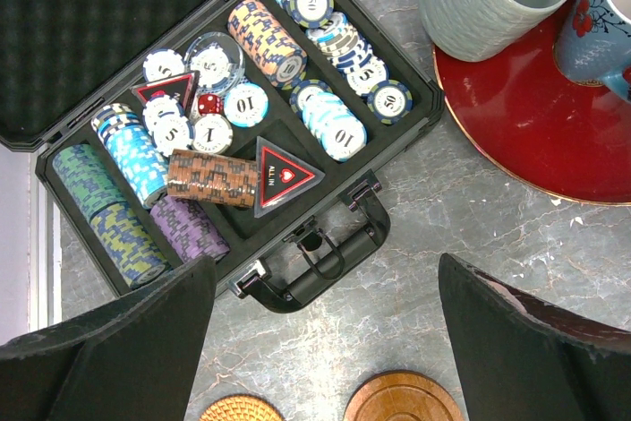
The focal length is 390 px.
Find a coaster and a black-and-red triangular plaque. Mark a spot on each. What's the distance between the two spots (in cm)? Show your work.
Coaster: at (401, 402), depth ≈ 34.0 cm
Black-and-red triangular plaque: at (288, 176), depth ≈ 33.3 cm
Gap in the image plane ≈ 22.1 cm
Depth gap = 34.0 − 33.3 = 0.7 cm
Straight-line distance = √(gap in the image plane² + depth gap²) = √(22.1² + 0.7²) = 22.1 cm
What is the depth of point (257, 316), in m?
0.37
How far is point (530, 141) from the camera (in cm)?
35.8
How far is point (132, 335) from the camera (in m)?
0.09
